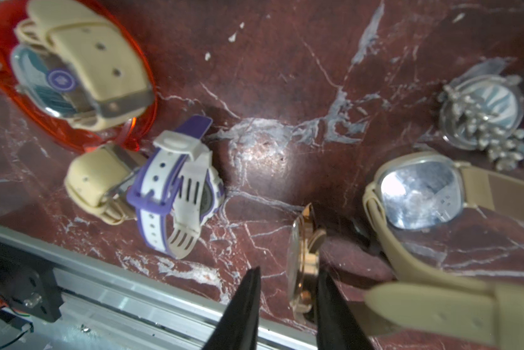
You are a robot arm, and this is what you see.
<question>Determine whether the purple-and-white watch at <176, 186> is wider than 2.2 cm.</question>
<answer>yes</answer>
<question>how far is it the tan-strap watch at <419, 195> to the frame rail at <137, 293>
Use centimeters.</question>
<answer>22.5 cm</answer>
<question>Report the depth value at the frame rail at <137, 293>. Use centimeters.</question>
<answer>18.0 cm</answer>
